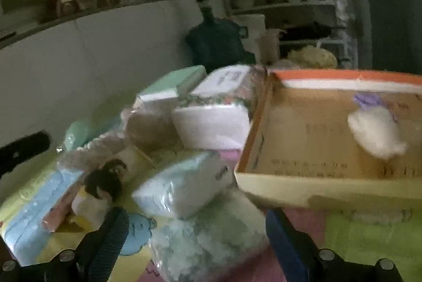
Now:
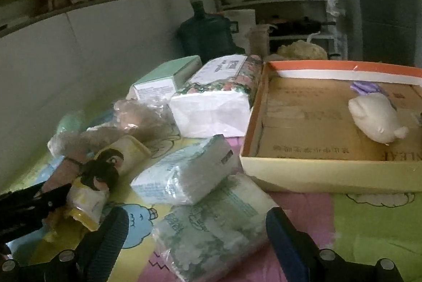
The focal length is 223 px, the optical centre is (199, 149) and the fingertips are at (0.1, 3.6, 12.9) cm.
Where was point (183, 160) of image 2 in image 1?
[179, 175]
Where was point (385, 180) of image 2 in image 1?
[382, 197]
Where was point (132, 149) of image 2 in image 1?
[135, 160]
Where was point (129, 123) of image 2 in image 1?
[133, 133]
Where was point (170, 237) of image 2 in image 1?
[164, 248]
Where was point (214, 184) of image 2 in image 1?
[208, 199]
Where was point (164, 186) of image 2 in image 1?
[159, 200]
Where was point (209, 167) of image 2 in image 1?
[204, 182]
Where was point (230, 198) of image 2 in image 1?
[222, 213]
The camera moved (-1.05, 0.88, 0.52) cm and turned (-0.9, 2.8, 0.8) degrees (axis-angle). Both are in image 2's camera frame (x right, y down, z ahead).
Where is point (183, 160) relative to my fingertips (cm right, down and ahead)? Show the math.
Same point in image 1: (179, 175)
Lens distortion: small
Corrected for the turn = (179, 175) rotated by (0.9, -2.8, -0.8) degrees = (168, 172)
Shift in x = 168 − 183 = -15 px
Pixels from centre = 168 − 199 = -31 px
Depth = (focal length × move right − pixels from centre × move ahead) / shift = (223 × (-1.05) − (-31) × 0.52) / (-15) = (-234.15 − (-16.12)) / (-15) = -218.03 / (-15) = 14.5 cm
Right of the camera = (x − centre x) × depth / focal length = (183 − 199) × 14.5 / 223 = -1.0 cm
Down from the camera = (y − centre y) × depth / focal length = (160 − 149) × 14.5 / 223 = 0.7 cm
Offset = (right, down, depth) − fingertips = (-1.0, 0.7, 14.5) − (0.1, 3.6, 12.9) = (-1.1, -2.9, 1.6) cm
Between the fingers? no
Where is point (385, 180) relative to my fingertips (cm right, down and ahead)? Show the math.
Same point in image 1: (382, 197)
Lens distortion: too large to triangulate
Depth ≈ 11.6 cm
Right of the camera ≈ 13.3 cm
Down from the camera ≈ 2.2 cm
Offset = (right, down, depth) − fingertips = (13.3, 2.2, 11.6) − (0.1, 3.6, 12.9) = (13.2, -1.4, -1.3) cm
Between the fingers? no
